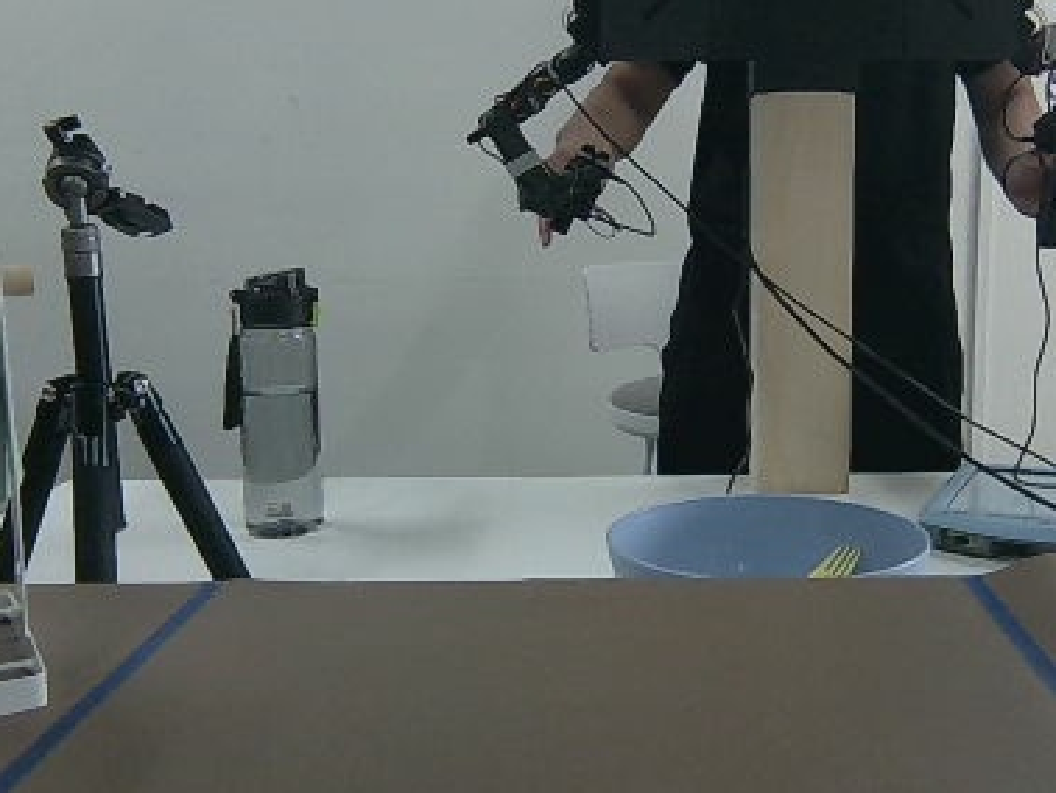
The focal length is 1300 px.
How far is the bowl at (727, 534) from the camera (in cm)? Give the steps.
Real size ≈ 19.7 cm
Edges: (607, 536), (926, 536)
Apparent size = 926 - 607 = 319 px
Distance from the camera = focal length × real size / apparent size = 1300 × 19.7 / 319 = 80.3 cm
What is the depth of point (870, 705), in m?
0.523
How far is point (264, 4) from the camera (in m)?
2.414
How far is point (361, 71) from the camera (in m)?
2.443
